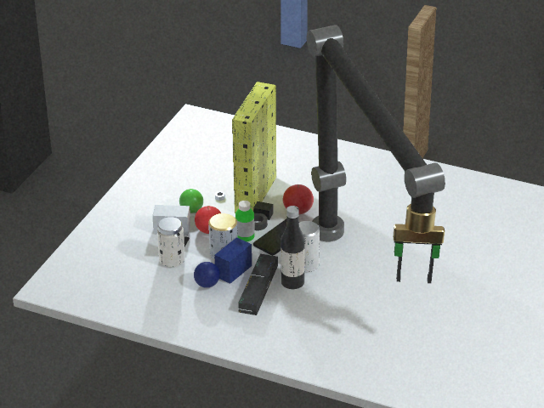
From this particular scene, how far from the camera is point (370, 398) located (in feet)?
11.735

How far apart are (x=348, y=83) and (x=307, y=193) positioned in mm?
532

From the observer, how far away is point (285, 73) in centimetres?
638.2

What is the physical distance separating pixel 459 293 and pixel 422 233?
411 millimetres

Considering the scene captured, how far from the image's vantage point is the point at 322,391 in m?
3.617

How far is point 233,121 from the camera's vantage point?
157.07 inches

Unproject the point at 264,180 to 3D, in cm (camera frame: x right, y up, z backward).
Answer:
(-2.0, 6.4, -419.4)

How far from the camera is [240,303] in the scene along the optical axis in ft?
12.505

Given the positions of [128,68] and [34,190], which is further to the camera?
[128,68]

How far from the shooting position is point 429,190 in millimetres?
3463

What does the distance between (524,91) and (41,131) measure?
1.966 metres

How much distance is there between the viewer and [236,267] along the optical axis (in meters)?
3.919

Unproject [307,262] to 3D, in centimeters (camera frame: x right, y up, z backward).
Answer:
(9.1, -14.9, -393.4)

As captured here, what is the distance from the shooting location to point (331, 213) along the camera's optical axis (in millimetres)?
4026

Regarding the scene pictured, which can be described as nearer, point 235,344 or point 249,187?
point 235,344

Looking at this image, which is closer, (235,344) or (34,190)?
(235,344)

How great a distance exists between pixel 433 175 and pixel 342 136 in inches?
100.43
